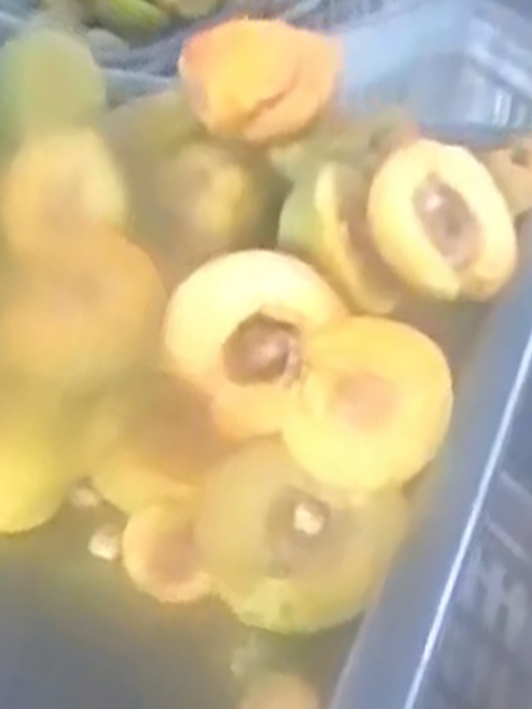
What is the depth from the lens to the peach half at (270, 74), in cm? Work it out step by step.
Edges: (178, 67), (342, 67)
Physical size parallel to the image plane ≈ 6.7 cm
Apparent size = 342 - 178 = 164 px
Focal length ≈ 1420 px
Distance from the camera = focal length * physical size / apparent size = 1420 * 6.7 / 164 = 58.0 cm
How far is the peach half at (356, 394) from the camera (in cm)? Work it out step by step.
Edges: (366, 316), (366, 492)
Physical size parallel to the image plane ≈ 5.8 cm
Apparent size = 492 - 316 = 176 px
Distance from the camera = focal length * physical size / apparent size = 1420 * 5.8 / 176 = 46.8 cm
